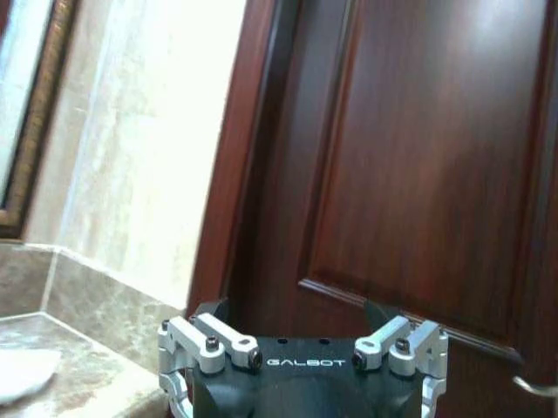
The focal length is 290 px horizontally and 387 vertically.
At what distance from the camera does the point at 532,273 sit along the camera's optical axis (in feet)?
1.735

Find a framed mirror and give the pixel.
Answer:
(36, 114)

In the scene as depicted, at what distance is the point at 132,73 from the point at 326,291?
61.7cm

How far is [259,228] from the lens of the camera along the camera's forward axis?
66.7 cm

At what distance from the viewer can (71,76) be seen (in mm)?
665

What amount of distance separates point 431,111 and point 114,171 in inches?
28.84

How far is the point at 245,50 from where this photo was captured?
60.0cm

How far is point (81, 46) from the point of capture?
0.680 meters

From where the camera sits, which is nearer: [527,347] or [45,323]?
[527,347]

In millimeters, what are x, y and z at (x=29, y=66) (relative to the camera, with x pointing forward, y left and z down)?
(584, 529, -225)

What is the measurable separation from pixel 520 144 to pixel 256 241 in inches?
22.15

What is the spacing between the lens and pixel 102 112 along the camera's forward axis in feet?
2.325

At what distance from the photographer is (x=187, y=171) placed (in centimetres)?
63.0

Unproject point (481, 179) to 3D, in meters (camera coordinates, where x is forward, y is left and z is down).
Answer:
(0.568, -0.397, -0.048)

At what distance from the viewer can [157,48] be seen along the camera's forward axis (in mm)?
694

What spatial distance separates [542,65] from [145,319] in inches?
35.18
